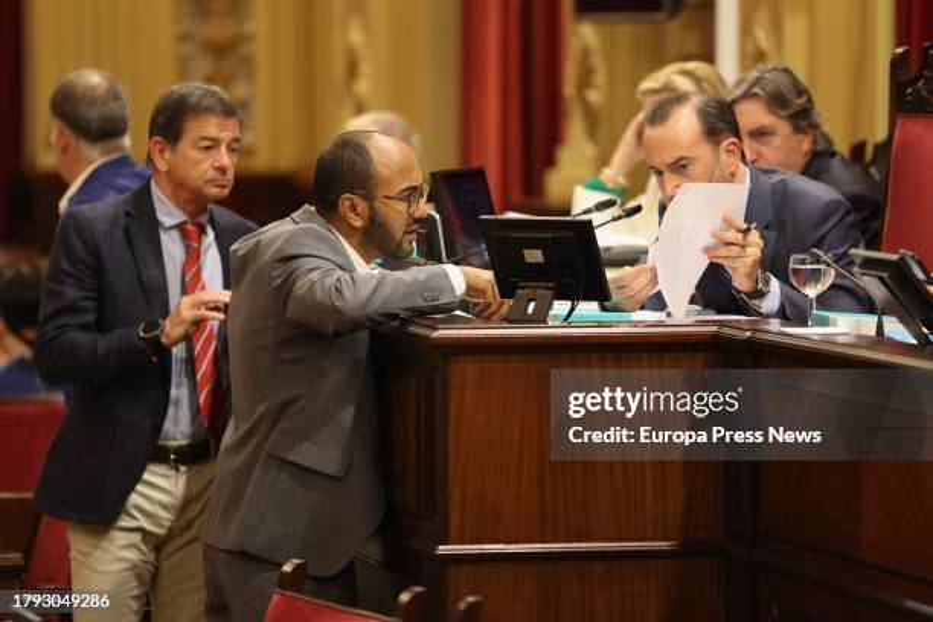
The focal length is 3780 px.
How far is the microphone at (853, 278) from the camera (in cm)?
700.8
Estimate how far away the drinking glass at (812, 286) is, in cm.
710.9
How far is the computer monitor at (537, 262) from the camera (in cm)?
707.4
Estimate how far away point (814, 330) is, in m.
6.863
